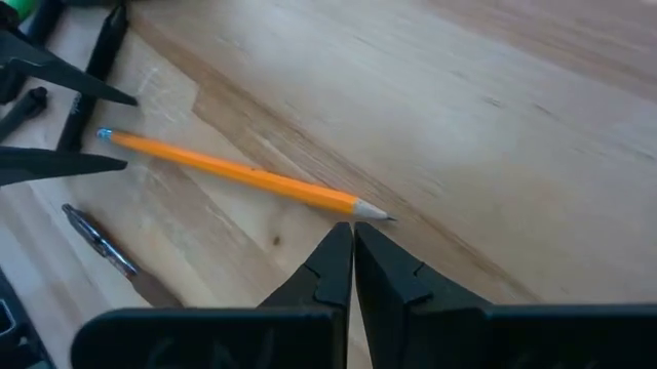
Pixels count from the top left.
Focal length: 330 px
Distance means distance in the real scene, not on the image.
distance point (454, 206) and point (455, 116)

0.026 metres

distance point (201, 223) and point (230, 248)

0.021 metres

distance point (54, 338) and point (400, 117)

0.358 metres

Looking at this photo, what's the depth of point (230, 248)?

0.155 metres

